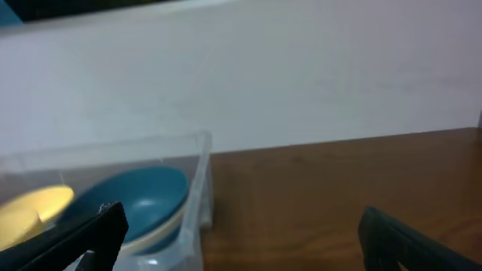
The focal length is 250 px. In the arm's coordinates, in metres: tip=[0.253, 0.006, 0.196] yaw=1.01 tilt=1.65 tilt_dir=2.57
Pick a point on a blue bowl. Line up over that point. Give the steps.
Blue bowl: pixel (149, 188)
Where the gripper would land: below the image
Gap right in the image ~ -0.170 m
Gap up in the image ~ 0.264 m
Image right, in the arm's axes = (cos(yaw), sin(yaw)) = (cos(1.01), sin(1.01)) = (0.532, 0.847)
Image up, in the arm's axes = (-sin(yaw), cos(yaw)) = (-0.847, 0.532)
Move = gap right * image right + gap up * image up = -0.170 * (0.532, 0.847) + 0.264 * (-0.847, 0.532) = (-0.314, -0.004) m
Target = tip + move = (0.253, 0.006) + (-0.314, -0.004) = (-0.061, 0.002) m
Distance to move = sqrt((-0.314)**2 + (-0.004)**2) = 0.314 m
Already lined up (within 0.02 m)? 0.314 >= 0.02, so no
